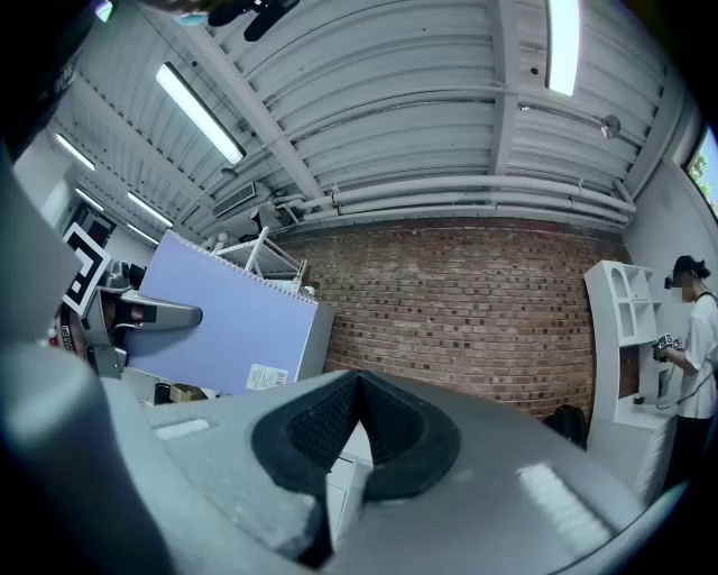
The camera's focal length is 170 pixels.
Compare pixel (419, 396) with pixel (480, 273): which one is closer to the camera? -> pixel (419, 396)
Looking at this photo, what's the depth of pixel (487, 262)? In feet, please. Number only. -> 4.0
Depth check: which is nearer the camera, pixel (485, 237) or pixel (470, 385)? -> pixel (470, 385)
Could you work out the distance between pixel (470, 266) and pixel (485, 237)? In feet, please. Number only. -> 1.2
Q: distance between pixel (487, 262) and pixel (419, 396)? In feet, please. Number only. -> 5.3
